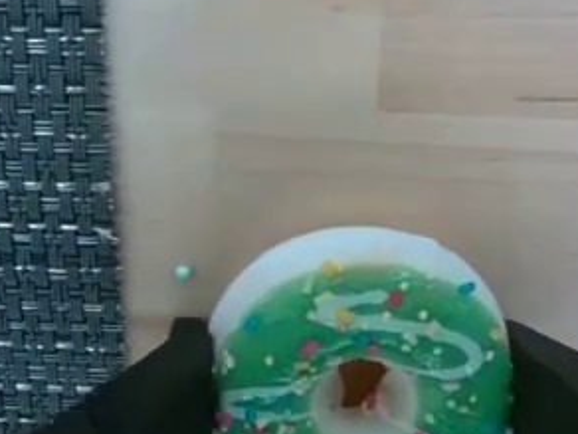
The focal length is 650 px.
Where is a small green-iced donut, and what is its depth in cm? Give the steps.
Pixel: (359, 292)
Endpoints: (222, 393), (509, 374)
Size in pixels = √((509 − 222)² + (393 − 374)²) = 288 px
Physical size ≈ 4.1 cm
Distance from the camera = focal length × physical size ÷ size in pixels = 650 × 4.1 ÷ 288 = 9.3 cm
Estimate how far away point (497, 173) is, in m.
0.101
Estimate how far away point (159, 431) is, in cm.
7.2
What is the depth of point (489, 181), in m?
0.102
